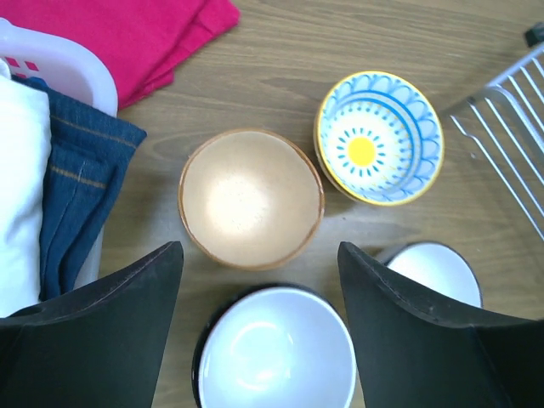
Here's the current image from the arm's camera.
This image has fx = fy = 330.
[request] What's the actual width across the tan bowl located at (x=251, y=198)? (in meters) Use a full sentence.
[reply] The tan bowl located at (x=251, y=198) measures 0.113 meters across.
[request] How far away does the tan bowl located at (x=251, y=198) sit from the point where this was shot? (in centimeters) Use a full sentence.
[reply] In this image, the depth of the tan bowl located at (x=251, y=198) is roughly 31.2 centimeters.
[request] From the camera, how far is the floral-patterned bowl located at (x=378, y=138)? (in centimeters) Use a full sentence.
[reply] From where the picture was taken, the floral-patterned bowl located at (x=378, y=138) is about 33.9 centimeters away.
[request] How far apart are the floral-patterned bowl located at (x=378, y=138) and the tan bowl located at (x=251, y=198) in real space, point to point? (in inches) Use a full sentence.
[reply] Measured point to point, the floral-patterned bowl located at (x=378, y=138) and the tan bowl located at (x=251, y=198) are 5.7 inches apart.
